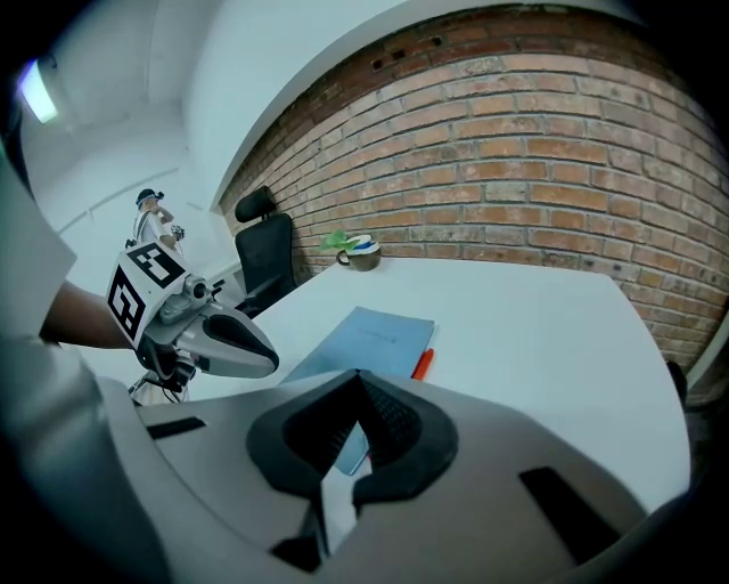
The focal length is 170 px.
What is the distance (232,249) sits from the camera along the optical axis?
195.4cm

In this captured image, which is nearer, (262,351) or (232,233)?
(262,351)

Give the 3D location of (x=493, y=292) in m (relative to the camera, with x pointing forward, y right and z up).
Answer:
(0.274, 0.245, -0.011)

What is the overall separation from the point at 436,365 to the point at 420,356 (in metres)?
0.023

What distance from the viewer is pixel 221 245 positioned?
1855 mm

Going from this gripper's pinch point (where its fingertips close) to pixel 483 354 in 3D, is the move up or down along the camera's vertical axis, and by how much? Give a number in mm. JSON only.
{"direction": "down", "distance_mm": 33}

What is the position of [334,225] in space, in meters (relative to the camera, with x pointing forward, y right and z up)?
(0.770, -0.126, 0.285)

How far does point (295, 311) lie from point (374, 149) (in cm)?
56.2

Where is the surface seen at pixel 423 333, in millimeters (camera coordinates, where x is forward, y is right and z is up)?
(233, 88, -67)

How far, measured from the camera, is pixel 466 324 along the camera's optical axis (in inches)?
9.20

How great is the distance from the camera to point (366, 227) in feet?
2.211

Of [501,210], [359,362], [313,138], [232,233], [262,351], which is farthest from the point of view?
[232,233]

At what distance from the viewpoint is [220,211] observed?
1.758 m

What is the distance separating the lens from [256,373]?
15.4 cm

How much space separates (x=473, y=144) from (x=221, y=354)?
2.106 feet

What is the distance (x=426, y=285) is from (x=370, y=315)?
142mm

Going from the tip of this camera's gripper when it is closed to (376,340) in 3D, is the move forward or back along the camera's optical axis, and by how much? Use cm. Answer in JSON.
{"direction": "forward", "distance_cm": 14.0}

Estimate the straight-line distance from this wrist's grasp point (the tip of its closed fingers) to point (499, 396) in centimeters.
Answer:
16.7

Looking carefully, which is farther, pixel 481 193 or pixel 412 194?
pixel 412 194

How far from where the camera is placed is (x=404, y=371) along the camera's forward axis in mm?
190

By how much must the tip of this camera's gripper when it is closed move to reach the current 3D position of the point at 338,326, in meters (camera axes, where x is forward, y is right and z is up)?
(0.190, -0.033, -0.018)

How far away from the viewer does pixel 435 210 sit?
0.485m

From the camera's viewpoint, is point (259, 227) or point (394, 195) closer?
point (394, 195)

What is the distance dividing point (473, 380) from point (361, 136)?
0.712m

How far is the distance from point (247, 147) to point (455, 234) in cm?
116.9

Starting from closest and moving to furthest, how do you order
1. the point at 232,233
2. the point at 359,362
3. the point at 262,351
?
the point at 262,351 < the point at 359,362 < the point at 232,233

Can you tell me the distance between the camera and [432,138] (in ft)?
1.235
